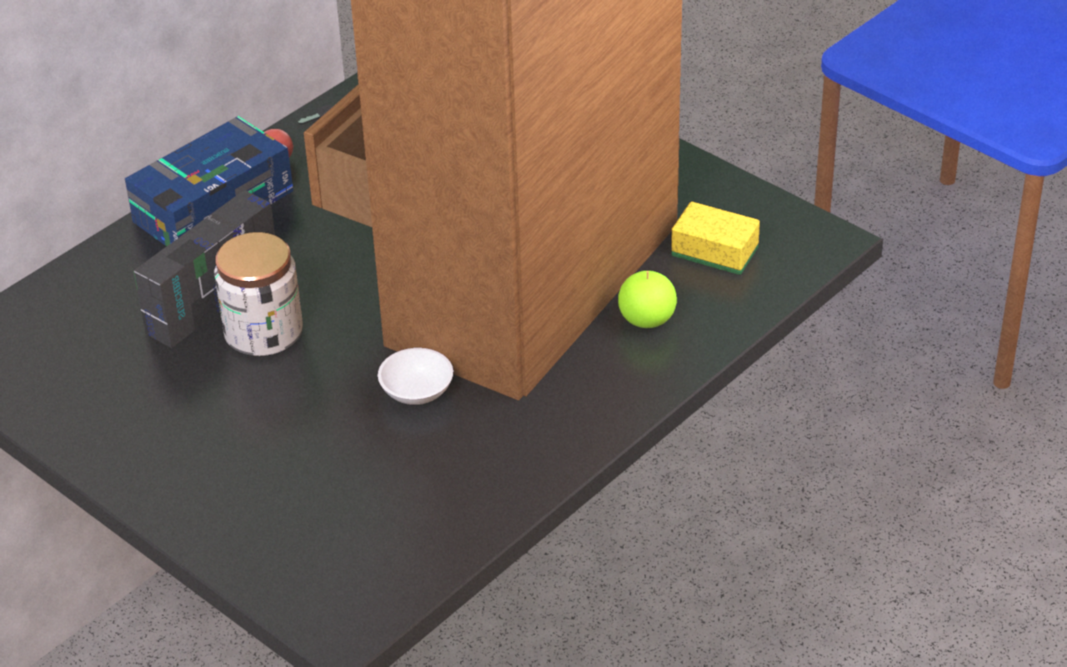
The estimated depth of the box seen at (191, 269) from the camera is 7.7 feet.
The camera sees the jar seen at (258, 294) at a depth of 7.6 feet.
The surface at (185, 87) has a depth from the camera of 9.4 feet.
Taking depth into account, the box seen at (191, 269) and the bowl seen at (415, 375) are 0.9 feet apart.
